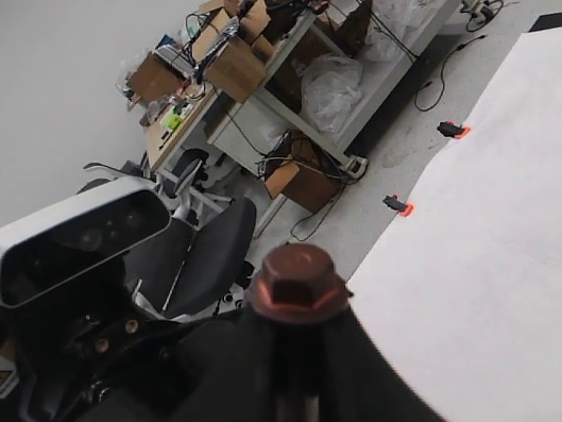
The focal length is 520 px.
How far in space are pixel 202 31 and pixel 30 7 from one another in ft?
4.25

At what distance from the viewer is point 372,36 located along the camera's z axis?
9.861 ft

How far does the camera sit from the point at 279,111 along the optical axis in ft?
8.96

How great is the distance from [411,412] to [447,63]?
112.27 inches

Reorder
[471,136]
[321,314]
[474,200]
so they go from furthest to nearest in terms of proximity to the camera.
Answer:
[471,136], [474,200], [321,314]

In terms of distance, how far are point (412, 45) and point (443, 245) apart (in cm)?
237.6

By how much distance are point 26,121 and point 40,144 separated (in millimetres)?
181

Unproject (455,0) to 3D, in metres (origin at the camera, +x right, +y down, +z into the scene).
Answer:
(0.927, -1.119, 2.710)

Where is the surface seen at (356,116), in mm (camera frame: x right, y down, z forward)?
(406, -508, 2773)

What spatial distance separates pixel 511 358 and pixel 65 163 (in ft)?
12.69

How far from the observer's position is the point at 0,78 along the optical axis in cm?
363.0

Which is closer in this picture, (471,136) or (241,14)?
(471,136)

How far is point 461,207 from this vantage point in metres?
0.61

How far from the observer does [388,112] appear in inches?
115.80

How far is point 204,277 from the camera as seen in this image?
89.89 inches

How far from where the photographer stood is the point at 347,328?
0.10 metres

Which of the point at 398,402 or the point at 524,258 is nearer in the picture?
the point at 398,402

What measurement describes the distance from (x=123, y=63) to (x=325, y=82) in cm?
155.2

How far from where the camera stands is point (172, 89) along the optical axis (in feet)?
11.28

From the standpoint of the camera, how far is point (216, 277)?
2.19 metres

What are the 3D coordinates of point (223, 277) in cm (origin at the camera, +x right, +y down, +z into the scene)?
(-23.8, 27.6, 219.7)

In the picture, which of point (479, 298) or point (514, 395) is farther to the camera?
point (479, 298)

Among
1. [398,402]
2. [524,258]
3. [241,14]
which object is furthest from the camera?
[241,14]
